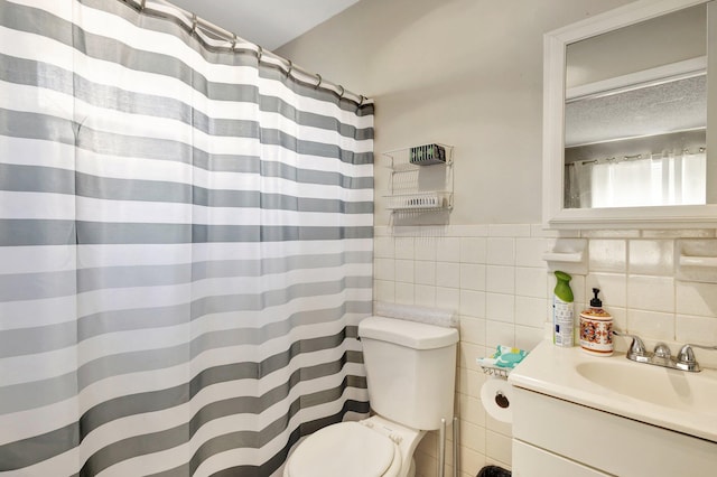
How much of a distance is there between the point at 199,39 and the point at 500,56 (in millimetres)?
1143

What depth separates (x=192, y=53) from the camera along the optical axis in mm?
1110

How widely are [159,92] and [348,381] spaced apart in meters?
1.46

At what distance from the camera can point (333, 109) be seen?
5.31 ft

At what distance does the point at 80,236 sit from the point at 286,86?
0.93 meters

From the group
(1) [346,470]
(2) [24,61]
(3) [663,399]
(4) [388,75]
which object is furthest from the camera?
(4) [388,75]

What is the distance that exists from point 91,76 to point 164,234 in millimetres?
468

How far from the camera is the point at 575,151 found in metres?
1.10

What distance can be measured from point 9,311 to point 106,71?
0.68m

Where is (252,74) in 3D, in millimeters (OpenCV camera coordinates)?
(-396, -614, 1253)

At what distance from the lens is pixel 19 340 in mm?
805

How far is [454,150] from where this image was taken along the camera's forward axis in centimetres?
149

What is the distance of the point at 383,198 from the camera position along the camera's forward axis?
1.75m

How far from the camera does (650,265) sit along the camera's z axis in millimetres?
1055

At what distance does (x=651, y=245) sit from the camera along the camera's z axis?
3.45 ft

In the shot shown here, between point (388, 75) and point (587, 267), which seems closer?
point (587, 267)

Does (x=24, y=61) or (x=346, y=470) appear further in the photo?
(x=346, y=470)

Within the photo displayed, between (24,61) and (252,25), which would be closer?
(24,61)

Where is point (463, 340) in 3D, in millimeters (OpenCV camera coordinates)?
(455, 446, 1456)

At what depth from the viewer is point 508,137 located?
135 centimetres

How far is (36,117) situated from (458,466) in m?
1.89

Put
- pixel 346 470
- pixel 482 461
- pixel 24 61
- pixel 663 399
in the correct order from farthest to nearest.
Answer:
1. pixel 482 461
2. pixel 346 470
3. pixel 663 399
4. pixel 24 61

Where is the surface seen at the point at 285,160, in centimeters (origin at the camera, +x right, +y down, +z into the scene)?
(-31, -33, 142)
